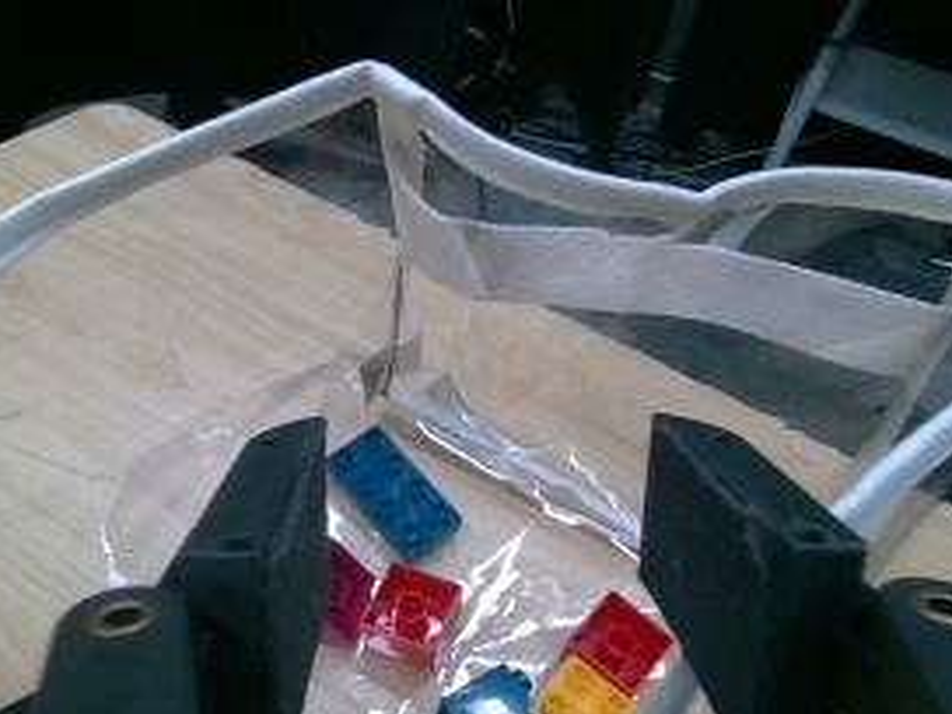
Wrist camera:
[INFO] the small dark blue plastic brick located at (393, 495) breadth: 3.0 cm.
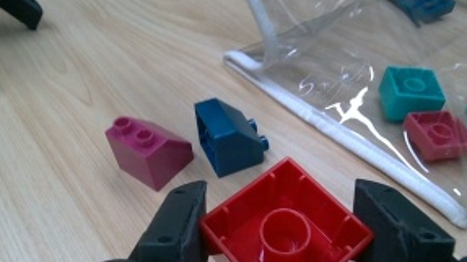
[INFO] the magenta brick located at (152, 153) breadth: 4.3 cm.
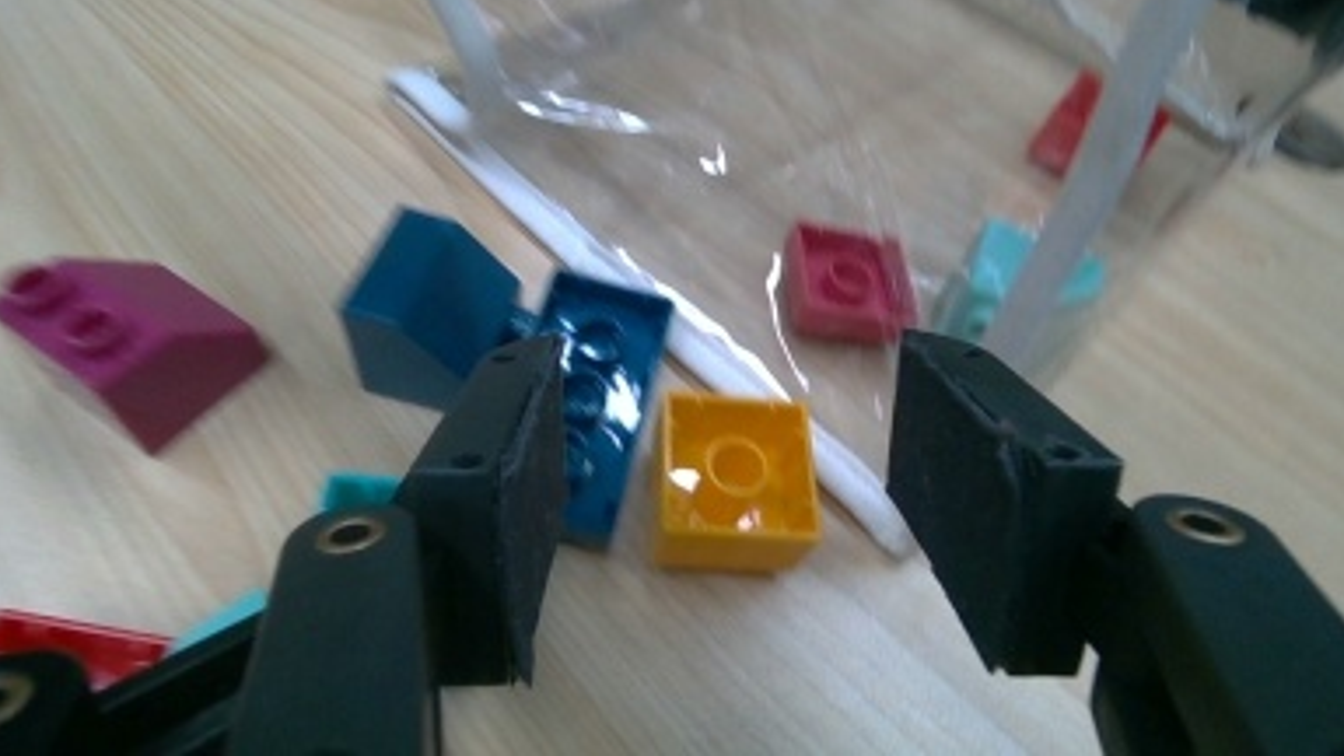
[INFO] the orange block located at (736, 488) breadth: 3.2 cm.
